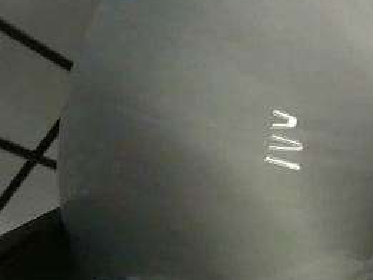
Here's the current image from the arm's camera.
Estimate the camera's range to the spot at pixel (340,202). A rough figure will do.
10 cm
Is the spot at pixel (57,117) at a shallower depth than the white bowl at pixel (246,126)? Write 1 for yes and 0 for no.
0
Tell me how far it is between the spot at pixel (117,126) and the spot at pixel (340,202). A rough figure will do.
4 cm
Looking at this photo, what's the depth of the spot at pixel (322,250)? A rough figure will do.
10 cm
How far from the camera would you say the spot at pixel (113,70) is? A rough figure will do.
11 cm
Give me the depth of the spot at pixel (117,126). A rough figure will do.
10 cm
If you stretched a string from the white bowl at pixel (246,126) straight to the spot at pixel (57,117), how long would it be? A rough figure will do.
10 cm
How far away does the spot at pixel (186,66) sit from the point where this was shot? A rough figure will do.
10 cm
